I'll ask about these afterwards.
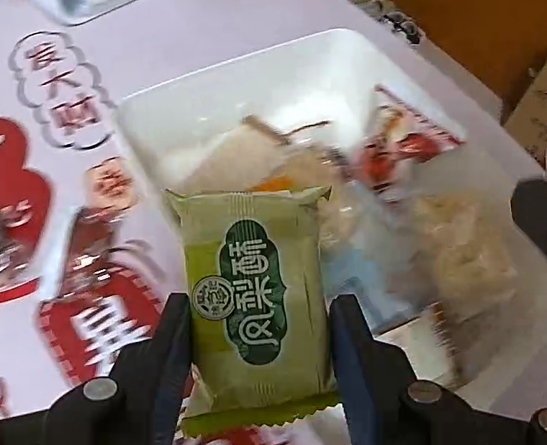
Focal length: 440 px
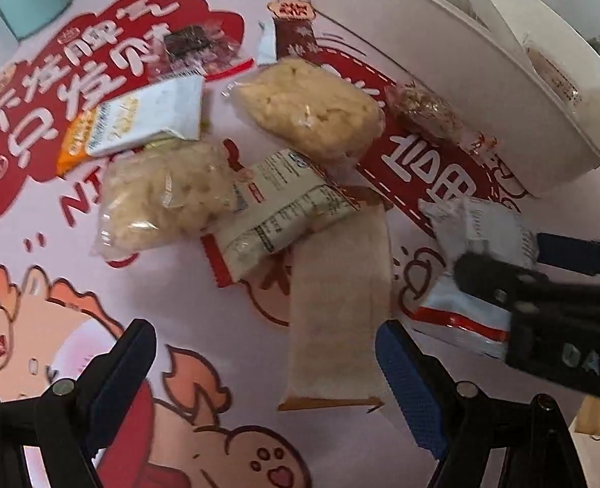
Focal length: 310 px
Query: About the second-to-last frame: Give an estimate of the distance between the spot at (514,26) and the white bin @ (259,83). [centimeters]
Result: 162.0 cm
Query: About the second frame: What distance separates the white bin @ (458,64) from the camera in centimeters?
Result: Looks like 18.6 cm.
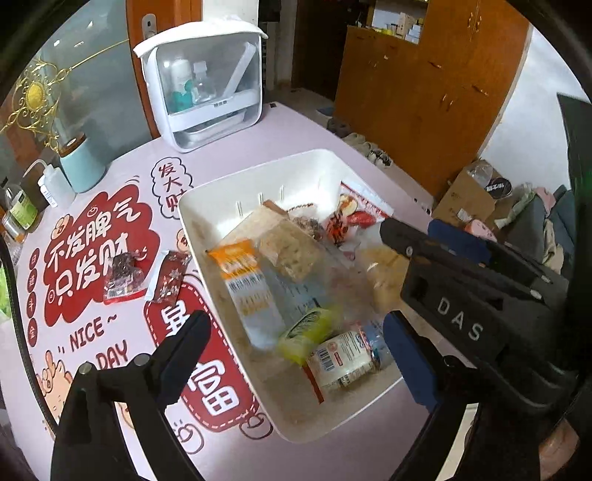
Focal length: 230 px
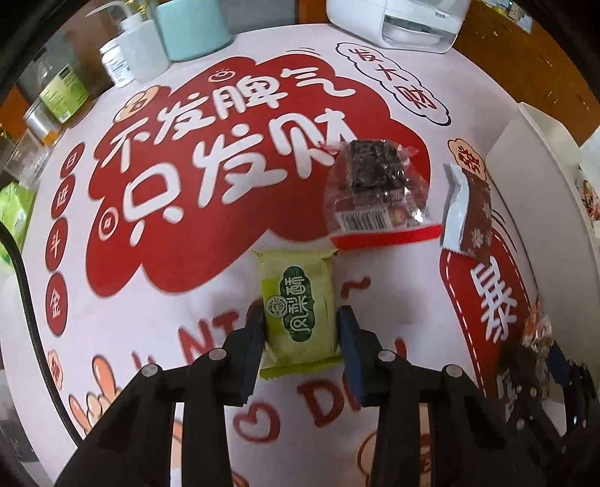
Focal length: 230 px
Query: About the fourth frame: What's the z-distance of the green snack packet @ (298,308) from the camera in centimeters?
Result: Roughly 11.2 cm from the viewpoint.
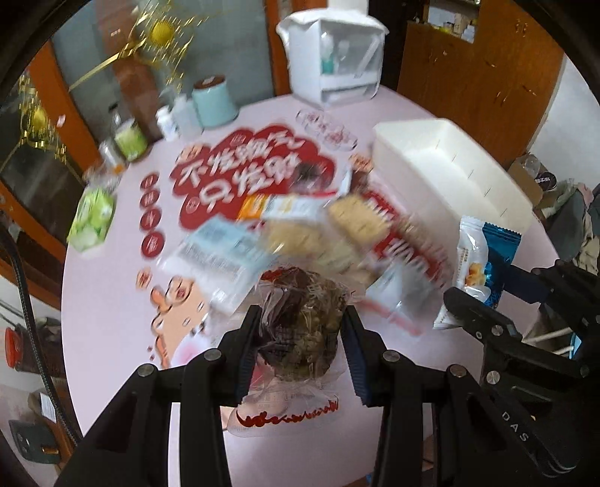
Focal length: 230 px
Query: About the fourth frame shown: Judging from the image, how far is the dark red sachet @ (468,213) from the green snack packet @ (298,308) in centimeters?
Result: Around 14.6 cm.
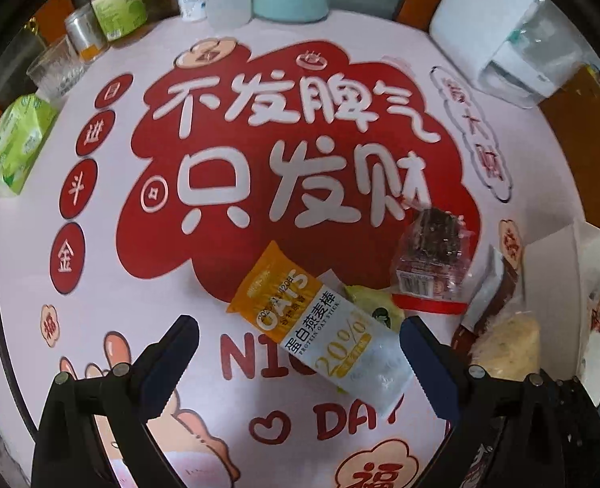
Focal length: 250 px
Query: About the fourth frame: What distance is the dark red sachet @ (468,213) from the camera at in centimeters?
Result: Close to 14.0 cm.
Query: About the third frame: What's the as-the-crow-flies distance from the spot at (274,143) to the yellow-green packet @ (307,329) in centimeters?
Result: Approximately 43.4 cm.
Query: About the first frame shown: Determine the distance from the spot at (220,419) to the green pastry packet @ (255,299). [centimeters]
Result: Best guess: 3.4 cm.
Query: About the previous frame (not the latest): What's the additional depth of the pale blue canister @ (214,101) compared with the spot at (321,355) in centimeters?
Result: It's 37.0 cm farther away.
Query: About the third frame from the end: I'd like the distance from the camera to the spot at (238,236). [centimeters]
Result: 14.6 cm from the camera.
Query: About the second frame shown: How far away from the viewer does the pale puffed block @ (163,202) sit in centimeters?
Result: It's roughly 14.9 cm from the lens.
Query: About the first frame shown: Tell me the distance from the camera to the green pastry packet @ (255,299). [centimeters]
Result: 11.2 cm, roughly.
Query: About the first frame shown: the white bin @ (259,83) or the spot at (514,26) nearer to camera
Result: the white bin @ (259,83)
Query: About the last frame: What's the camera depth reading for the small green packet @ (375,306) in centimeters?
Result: 14.9 cm.
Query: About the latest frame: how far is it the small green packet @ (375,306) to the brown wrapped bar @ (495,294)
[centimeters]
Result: It comes to 12.7 cm.
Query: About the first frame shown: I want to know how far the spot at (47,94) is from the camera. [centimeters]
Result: Depth: 41.7 cm.
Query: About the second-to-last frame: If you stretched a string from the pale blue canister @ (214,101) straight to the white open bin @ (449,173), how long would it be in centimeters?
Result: 61.1 cm
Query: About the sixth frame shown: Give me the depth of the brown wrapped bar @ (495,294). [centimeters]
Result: Close to 16.5 cm.
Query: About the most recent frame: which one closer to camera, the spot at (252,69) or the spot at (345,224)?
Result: The spot at (345,224) is the nearer one.
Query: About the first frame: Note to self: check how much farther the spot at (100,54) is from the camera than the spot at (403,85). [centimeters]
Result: Around 8.8 cm, I think.
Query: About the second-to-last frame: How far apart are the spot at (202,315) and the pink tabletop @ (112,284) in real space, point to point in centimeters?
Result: 21.9 cm or so.
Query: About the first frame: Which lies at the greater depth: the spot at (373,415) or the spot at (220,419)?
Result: The spot at (220,419) is deeper.
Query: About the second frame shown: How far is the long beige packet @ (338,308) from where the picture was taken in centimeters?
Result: About 16.6 cm from the camera.
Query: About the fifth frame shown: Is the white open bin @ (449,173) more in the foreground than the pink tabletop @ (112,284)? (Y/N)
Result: N
